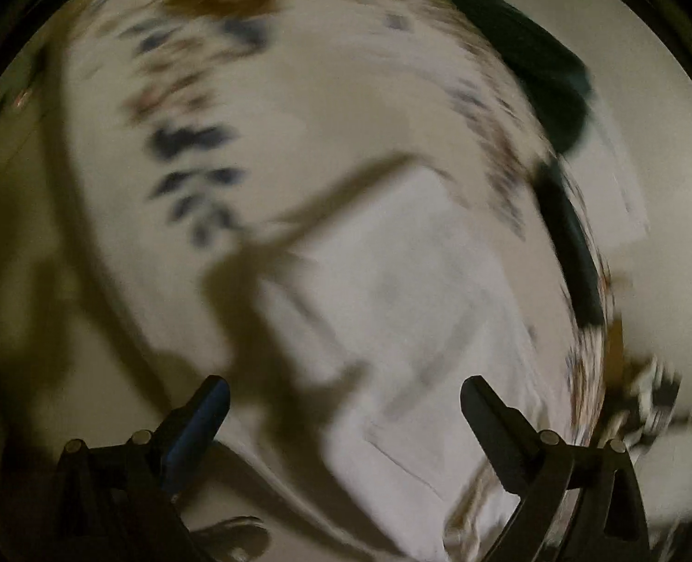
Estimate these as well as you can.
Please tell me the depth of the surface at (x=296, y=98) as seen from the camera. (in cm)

15.9

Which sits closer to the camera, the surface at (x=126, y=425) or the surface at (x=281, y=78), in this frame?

surface at (x=126, y=425)

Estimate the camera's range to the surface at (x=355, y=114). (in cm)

17.8

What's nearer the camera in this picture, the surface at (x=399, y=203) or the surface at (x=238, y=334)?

surface at (x=238, y=334)

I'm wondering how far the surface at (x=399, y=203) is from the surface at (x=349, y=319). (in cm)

8.5

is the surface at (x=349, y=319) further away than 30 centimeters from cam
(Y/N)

N

